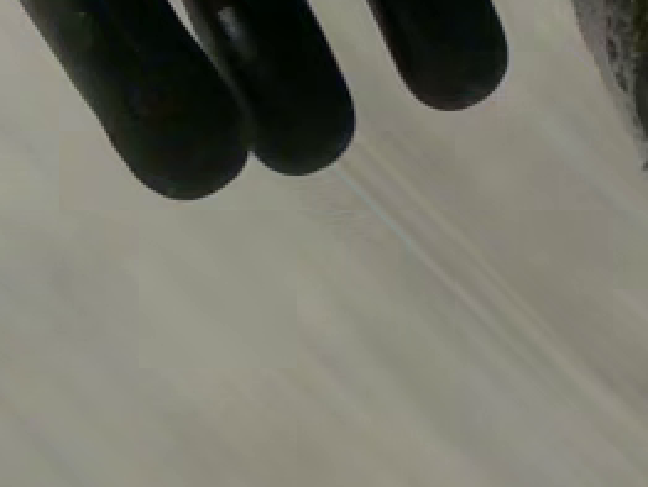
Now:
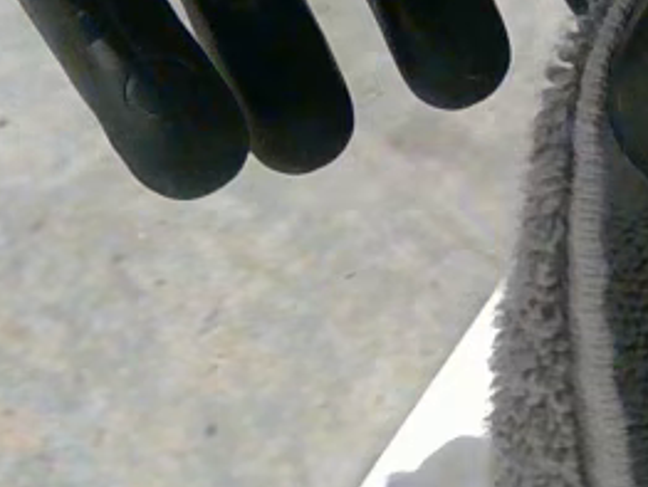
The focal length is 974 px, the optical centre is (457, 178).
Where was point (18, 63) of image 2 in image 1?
[267, 308]
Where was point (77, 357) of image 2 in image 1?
out of view
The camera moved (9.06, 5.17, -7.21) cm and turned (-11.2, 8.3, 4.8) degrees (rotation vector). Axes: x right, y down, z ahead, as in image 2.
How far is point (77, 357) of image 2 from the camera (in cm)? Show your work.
In image 1: out of view, so can't triangulate
Estimated depth ~ 58.9 cm
